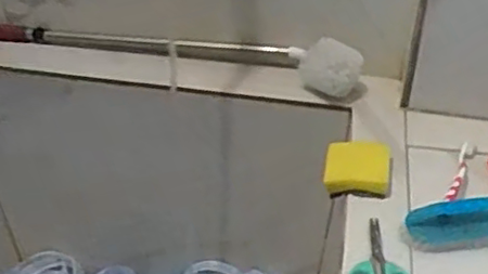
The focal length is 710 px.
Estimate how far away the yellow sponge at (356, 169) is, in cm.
83.6
